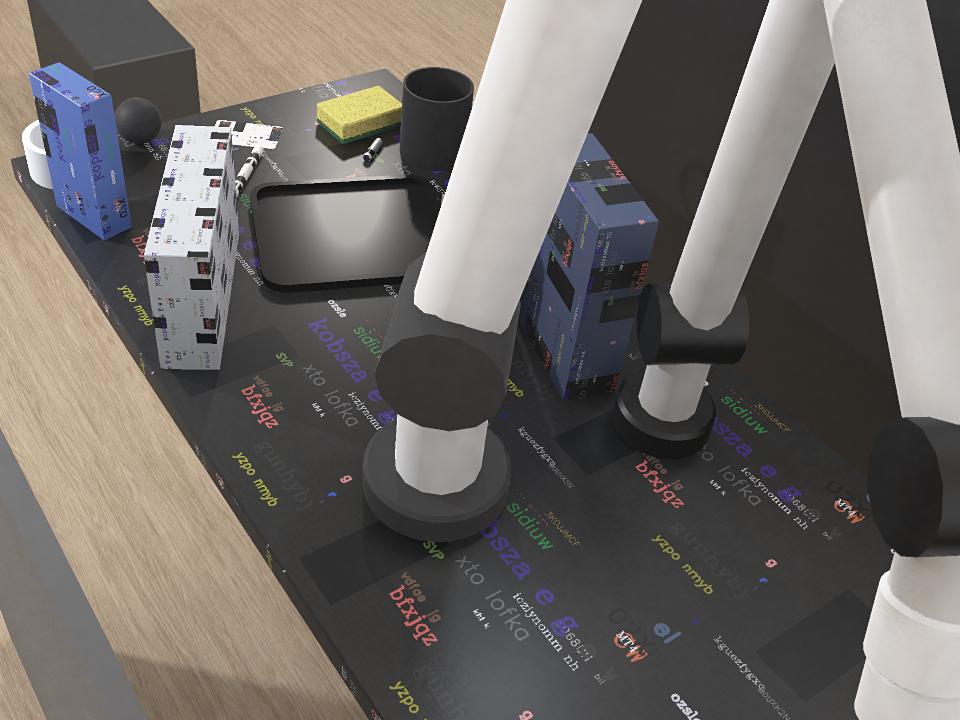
Say which is nearer to the lens: the box at (193, 248) or the card at (252, 134). Answer: Depth-wise, of the box at (193, 248) and the card at (252, 134), the nearer is the box.
Determine whether the ball at (137, 120) is positioned farther from the camera than the spot at pixel (441, 456). Answer: yes
What's the camera depth reading for the sponge at (359, 114)? Answer in feet. Round it. Answer: The estimated depth of the sponge at (359, 114) from the camera is 5 ft.
Of the two, the spot at pixel (723, 236) and the spot at pixel (632, 433), which one is farther back? Answer: Between the spot at pixel (723, 236) and the spot at pixel (632, 433), the object deeper in the scene is the spot at pixel (632, 433).
What distance is the spot at pixel (424, 198) from the camera at? Answer in feet. Round it. Answer: The spot at pixel (424, 198) lies at roughly 4 ft from the camera.
